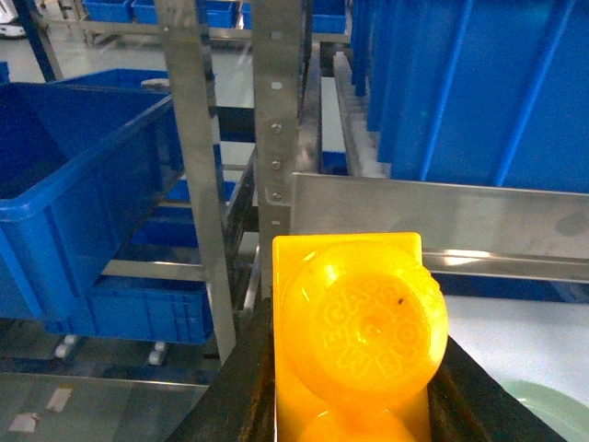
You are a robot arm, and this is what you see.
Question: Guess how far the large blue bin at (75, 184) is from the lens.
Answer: 43.0 cm

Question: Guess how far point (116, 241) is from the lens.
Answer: 55.9 cm

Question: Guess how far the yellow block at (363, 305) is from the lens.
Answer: 6.6 cm

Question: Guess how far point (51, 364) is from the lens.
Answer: 85.1 cm

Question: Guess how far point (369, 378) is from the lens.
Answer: 6.5 cm

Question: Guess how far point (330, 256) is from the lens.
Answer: 7.0 cm

